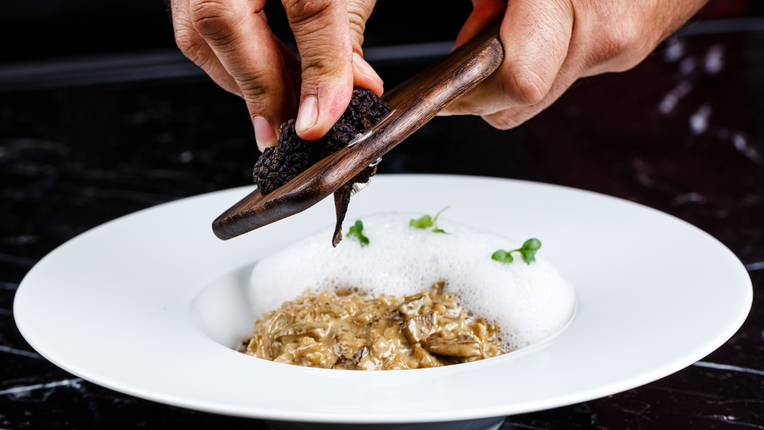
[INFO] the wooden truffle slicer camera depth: 306mm
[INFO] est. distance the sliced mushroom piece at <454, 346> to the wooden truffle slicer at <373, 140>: 89mm
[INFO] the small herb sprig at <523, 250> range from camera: 381mm
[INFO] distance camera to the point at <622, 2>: 399mm
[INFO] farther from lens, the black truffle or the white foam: the white foam
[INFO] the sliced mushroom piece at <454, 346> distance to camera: 341mm
